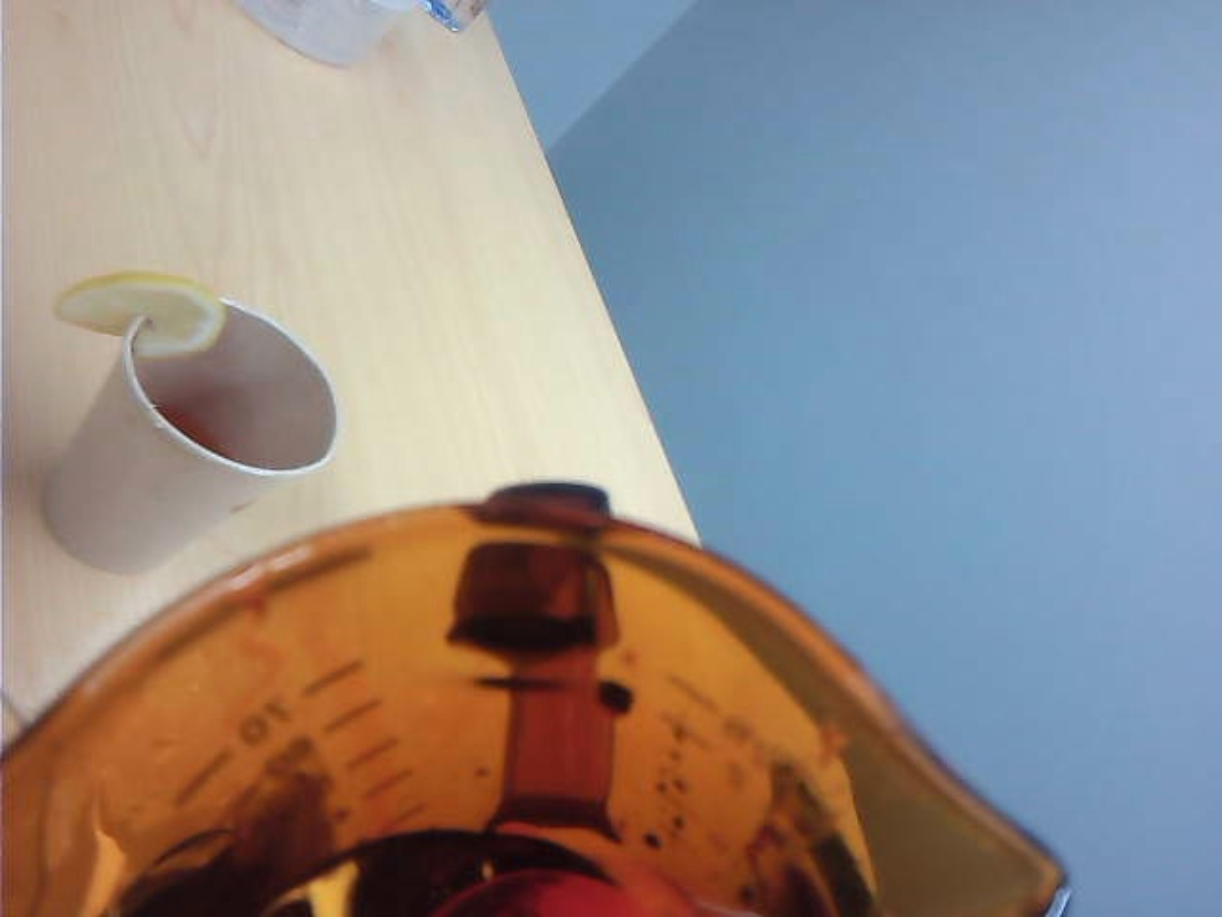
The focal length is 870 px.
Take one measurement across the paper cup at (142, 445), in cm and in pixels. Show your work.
True span ≈ 10.7 cm
Edge pixels: (44, 504), (302, 350)
Apparent span = √((302 − 44)² + (504 − 350)²) = 300 px
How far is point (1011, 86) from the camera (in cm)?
179.1
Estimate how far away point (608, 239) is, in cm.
242.2
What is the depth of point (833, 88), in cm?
205.5
